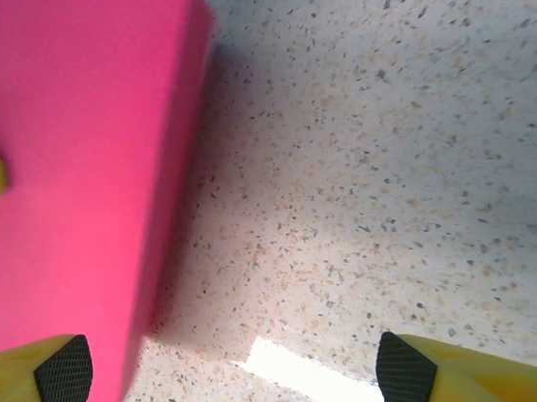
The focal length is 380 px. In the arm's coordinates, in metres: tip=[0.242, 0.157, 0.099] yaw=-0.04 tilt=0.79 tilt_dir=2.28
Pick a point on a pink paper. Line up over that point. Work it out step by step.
Pink paper: pixel (79, 69)
Where the gripper would land: (351, 304)
Gap right in the image ≈ -0.073 m
Gap up in the image ≈ 0.095 m
Image right, in the arm's axes = (cos(yaw), sin(yaw)) = (cos(-0.04), sin(-0.04)) = (0.999, -0.040)
Image up, in the arm's axes = (-sin(yaw), cos(yaw)) = (0.040, 0.999)
Move = gap right × image right + gap up × image up = -0.073 × (0.999, -0.040) + 0.095 × (0.040, 0.999) = (-0.069, 0.098) m
Target = tip + move = (0.242, 0.157) + (-0.069, 0.098) = (0.173, 0.255) m
Distance to move = √((-0.069)² + 0.098²) = 0.120 m
Lined up before moving (within 0.02 m)? 0.120 ≥ 0.02, so no
